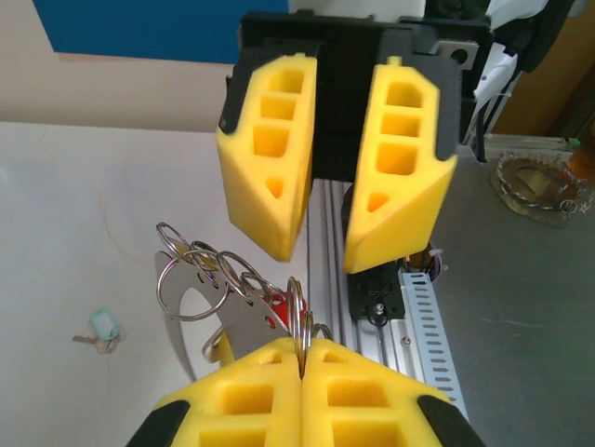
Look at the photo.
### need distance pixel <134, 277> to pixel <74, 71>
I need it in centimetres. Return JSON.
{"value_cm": 43}

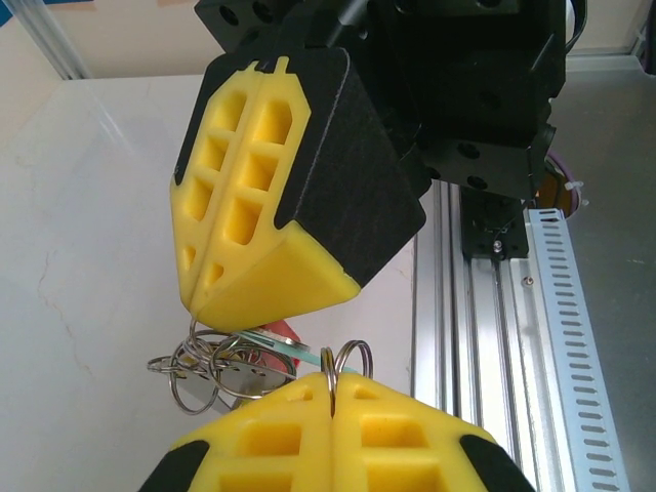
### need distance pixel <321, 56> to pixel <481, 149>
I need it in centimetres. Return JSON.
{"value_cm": 5}

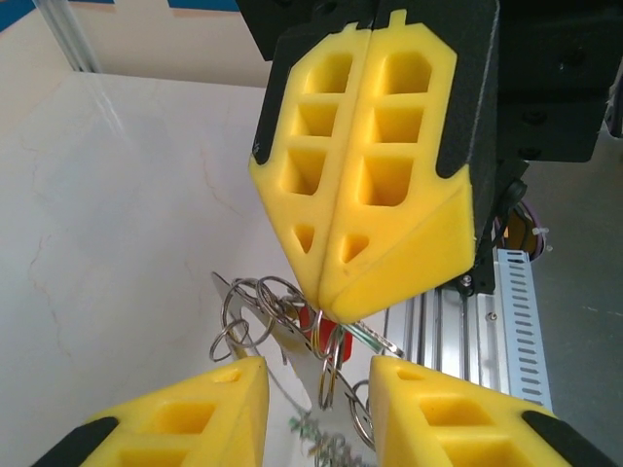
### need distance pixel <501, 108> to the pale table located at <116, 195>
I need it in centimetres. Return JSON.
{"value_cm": 59}

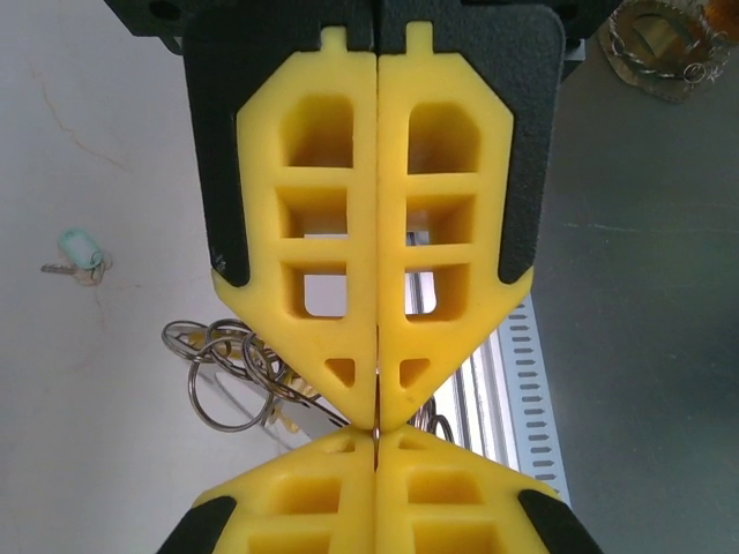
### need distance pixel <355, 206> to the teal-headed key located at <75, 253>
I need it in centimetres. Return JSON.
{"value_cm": 43}

